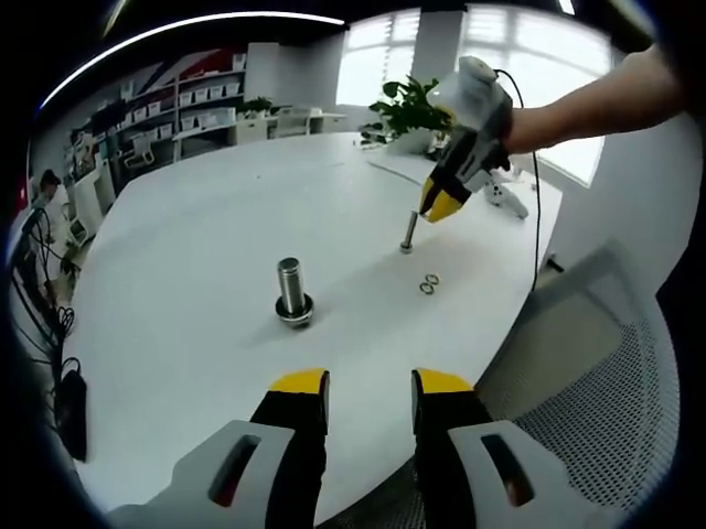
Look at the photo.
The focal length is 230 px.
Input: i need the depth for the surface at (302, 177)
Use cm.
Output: Somewhere near 52.1 centimeters.
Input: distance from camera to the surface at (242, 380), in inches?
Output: The surface at (242, 380) sits about 6.4 inches away.
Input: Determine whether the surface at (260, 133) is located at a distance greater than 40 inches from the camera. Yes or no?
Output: Yes.
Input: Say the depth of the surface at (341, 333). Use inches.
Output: Roughly 8.5 inches.
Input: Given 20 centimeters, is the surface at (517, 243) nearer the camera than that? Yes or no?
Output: No.
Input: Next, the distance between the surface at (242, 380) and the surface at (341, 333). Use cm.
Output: About 10.4 centimeters apart.
